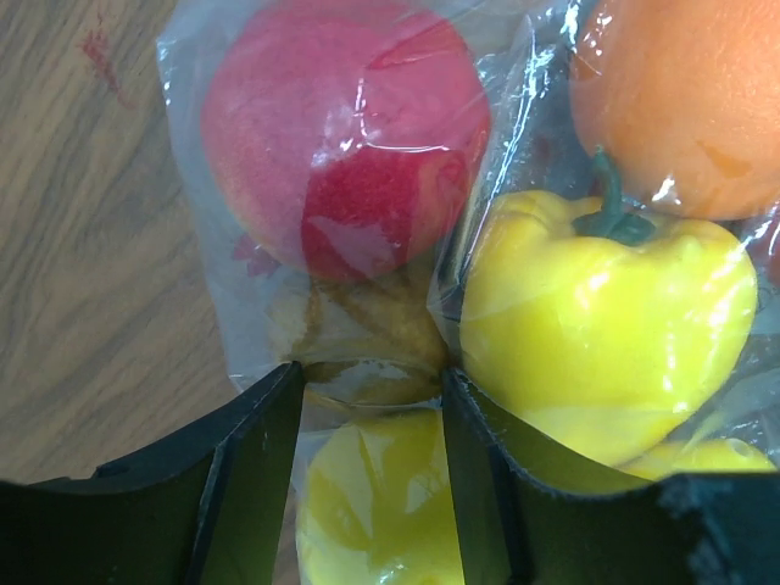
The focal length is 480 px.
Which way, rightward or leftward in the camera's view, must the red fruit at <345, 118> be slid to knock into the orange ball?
rightward
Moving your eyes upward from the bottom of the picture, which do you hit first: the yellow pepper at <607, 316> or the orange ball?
the yellow pepper
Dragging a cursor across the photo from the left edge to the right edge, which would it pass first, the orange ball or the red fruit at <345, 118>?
the red fruit
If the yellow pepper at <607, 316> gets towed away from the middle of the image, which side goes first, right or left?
right
